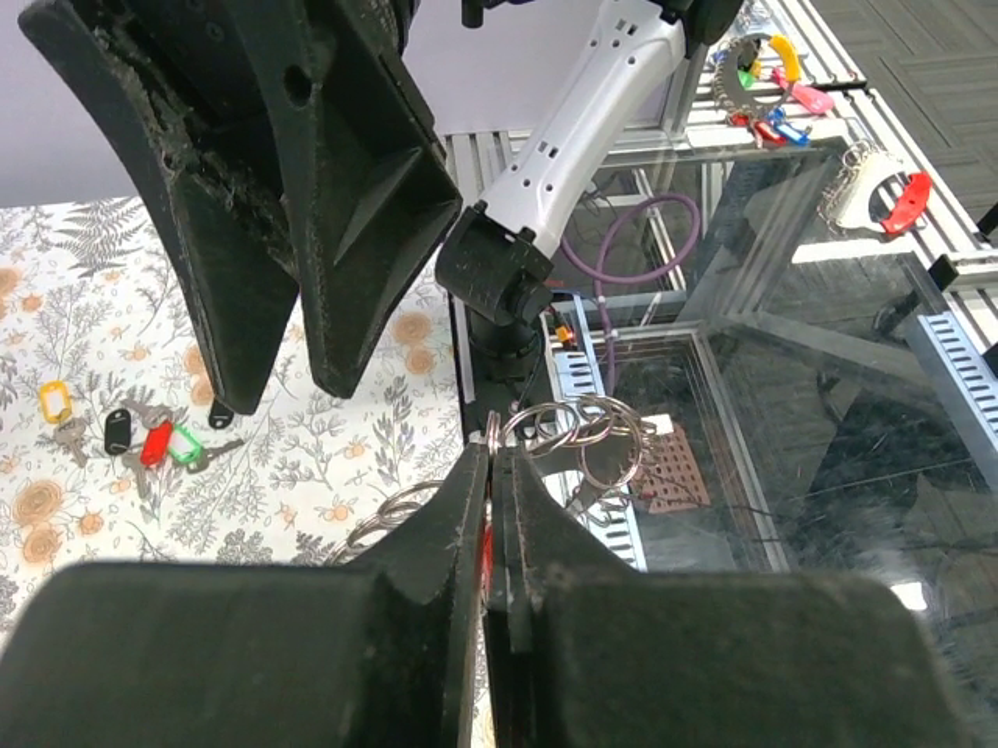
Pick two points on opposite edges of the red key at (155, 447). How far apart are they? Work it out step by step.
True size: about 4.1 cm
Opposite edges: (148, 466), (165, 423)
Size in the image = sqrt((165 - 148)^2 + (466 - 423)^2) = 46 px
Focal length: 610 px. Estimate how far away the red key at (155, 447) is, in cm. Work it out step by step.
Depth = focal length * true size / size in the image = 610 * 4.1 / 46 = 54.4 cm
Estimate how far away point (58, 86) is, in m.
0.635
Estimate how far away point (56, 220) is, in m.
0.685
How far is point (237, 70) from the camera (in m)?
0.176
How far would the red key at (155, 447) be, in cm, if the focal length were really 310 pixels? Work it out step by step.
Depth = focal length * true size / size in the image = 310 * 4.1 / 46 = 27.6 cm
